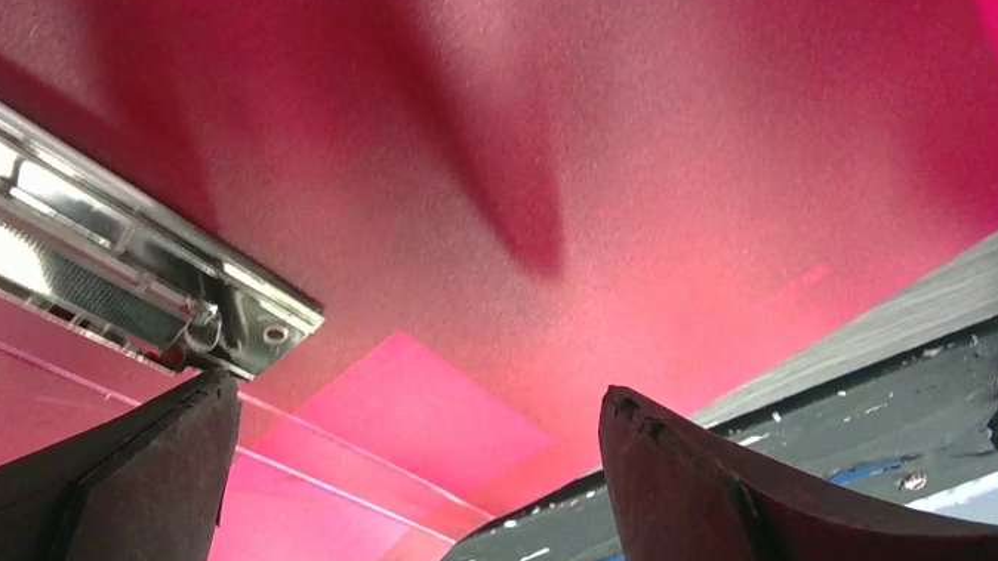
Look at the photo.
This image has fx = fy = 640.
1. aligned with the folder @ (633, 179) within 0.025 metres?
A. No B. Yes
A. No
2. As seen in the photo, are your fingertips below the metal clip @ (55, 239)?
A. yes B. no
A. yes
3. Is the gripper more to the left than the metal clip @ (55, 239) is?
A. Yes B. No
B. No
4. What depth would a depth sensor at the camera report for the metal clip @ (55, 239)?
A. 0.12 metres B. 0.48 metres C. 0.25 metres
A. 0.12 metres
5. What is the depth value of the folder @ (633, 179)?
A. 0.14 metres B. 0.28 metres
A. 0.14 metres
